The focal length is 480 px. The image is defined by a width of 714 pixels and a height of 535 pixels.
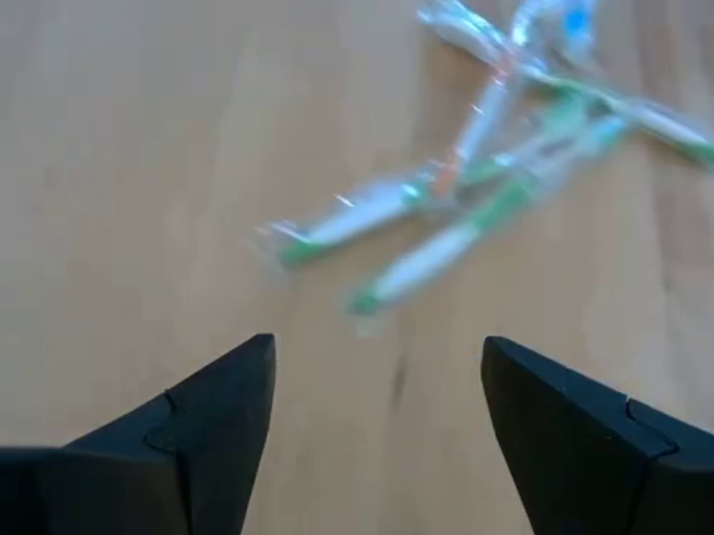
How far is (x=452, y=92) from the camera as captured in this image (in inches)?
10.47

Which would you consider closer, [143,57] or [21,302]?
[21,302]

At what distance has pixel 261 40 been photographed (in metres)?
0.25

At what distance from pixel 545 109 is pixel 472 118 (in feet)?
0.15

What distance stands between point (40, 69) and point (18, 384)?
14.4cm

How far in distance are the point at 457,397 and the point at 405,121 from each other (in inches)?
5.52

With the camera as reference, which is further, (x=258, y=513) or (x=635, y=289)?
(x=635, y=289)

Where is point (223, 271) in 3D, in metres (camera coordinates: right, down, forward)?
(-0.058, 0.002, 0.206)

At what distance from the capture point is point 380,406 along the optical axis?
0.667ft

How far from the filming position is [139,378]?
0.606 feet

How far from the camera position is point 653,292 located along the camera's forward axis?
25.5 centimetres

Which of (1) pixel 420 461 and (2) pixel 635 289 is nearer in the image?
(1) pixel 420 461

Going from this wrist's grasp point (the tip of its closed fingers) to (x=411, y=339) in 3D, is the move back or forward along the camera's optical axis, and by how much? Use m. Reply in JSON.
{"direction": "forward", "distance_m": 0.106}

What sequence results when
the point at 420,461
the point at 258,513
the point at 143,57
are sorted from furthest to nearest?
the point at 143,57, the point at 420,461, the point at 258,513

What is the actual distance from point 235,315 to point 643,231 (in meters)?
0.22

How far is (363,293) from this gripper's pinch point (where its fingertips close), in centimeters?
10.8

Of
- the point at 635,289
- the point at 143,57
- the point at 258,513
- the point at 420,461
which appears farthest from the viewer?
the point at 635,289

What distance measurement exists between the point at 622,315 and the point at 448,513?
13.1 cm

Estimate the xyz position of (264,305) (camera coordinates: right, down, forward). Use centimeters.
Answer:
(-4.0, 1.6, 20.5)

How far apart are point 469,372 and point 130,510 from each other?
0.19m

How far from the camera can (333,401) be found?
0.654ft

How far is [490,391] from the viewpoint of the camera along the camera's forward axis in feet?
0.34

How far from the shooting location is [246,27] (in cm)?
24.9

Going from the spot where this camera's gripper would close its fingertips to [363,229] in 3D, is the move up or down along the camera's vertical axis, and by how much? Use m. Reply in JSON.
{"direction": "up", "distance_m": 0.037}

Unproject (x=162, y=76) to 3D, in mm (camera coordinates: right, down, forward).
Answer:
(-94, -93, 229)

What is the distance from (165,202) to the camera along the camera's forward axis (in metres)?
0.21

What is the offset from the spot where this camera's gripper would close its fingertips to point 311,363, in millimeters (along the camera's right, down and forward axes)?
(-24, 20, 93)
